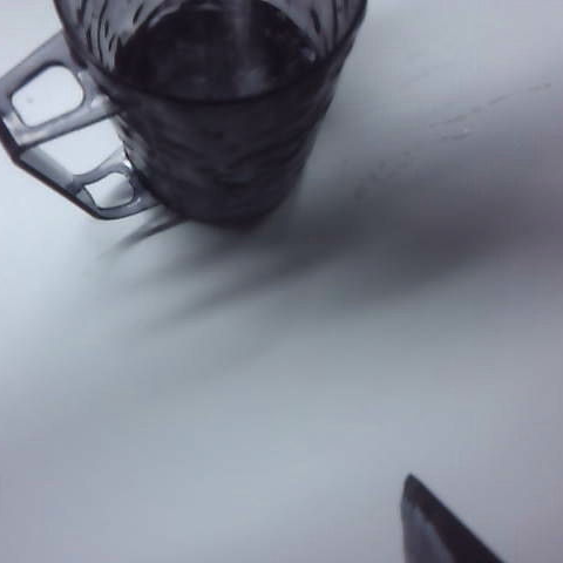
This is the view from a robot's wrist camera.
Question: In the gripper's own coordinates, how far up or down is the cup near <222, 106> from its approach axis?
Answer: up 6 cm

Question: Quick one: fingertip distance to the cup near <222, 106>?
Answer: 8 cm

